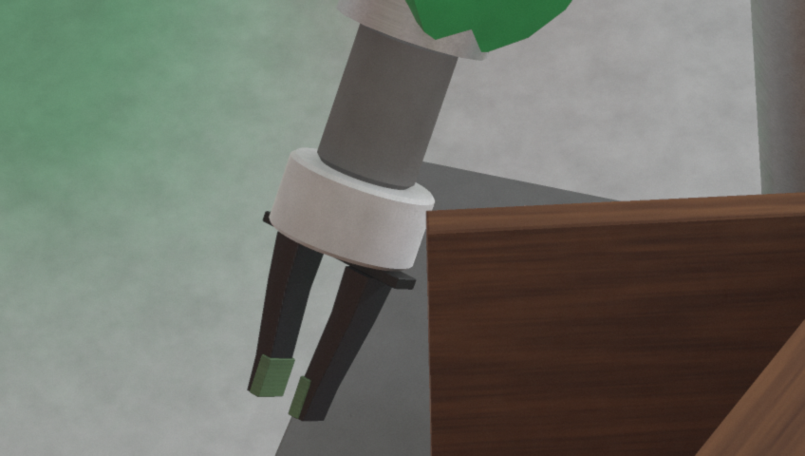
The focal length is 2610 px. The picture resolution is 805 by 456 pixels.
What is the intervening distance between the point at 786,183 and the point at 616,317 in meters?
0.29

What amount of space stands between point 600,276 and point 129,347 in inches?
70.77

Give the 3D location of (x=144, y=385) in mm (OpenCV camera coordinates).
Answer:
(-281, 172, 2852)

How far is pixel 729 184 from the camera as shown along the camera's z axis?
9.986 ft

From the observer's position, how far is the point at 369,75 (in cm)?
130.9

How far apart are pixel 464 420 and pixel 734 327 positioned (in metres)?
0.13

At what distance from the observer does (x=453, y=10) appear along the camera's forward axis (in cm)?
128.1

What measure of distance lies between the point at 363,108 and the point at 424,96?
1.24 inches

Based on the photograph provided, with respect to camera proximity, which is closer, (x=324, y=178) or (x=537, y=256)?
(x=537, y=256)

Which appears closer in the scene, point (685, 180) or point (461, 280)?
point (461, 280)

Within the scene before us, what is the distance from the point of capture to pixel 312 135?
10.218 ft

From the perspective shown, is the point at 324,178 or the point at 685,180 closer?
the point at 324,178

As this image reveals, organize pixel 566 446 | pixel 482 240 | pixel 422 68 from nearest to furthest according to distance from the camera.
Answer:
pixel 482 240 → pixel 566 446 → pixel 422 68

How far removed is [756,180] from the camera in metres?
3.05

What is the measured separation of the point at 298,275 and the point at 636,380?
0.24m

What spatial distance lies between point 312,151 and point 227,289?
160.5 cm

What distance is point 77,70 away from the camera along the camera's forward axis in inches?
126.02

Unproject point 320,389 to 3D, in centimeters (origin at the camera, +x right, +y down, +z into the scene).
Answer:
(-4.2, 8.3, 134.4)

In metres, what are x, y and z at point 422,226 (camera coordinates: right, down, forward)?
(0.010, -0.001, 1.332)

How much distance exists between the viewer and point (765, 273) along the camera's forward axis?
3.747 feet

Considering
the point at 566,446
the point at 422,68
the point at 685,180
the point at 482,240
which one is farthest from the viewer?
the point at 685,180

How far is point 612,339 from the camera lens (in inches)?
46.03

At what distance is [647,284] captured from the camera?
114.4 centimetres
